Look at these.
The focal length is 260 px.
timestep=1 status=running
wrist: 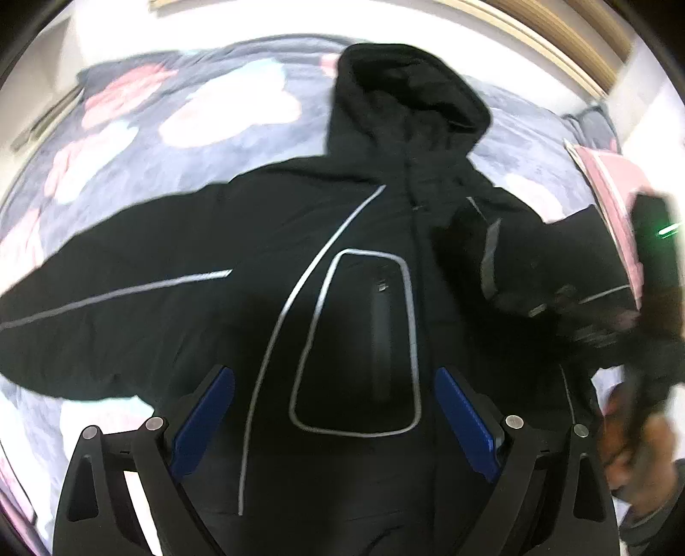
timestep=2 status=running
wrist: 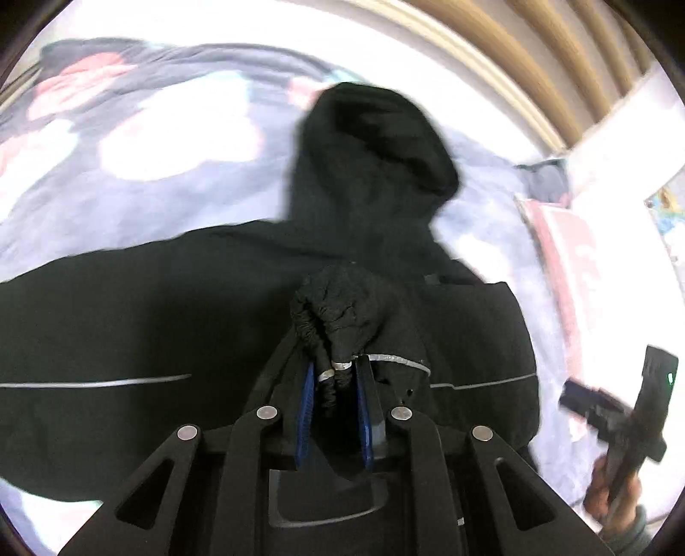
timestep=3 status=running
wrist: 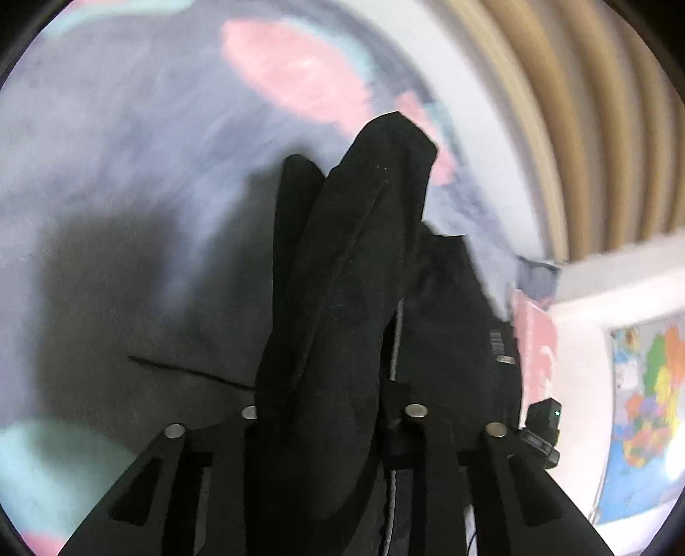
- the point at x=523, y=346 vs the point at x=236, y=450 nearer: The point at x=236, y=450.
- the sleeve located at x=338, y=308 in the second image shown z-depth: 0.118m.
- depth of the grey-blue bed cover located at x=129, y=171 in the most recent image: 0.148m.
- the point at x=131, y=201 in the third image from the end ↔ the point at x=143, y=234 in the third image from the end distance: 0.136m.
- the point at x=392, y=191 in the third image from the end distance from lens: 0.280m.
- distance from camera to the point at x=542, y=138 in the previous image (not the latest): 0.607m.
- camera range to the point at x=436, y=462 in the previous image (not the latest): 0.054m.
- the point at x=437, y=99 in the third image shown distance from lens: 0.563m.
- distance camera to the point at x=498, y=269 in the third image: 0.839m.
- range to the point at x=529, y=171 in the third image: 0.636m.
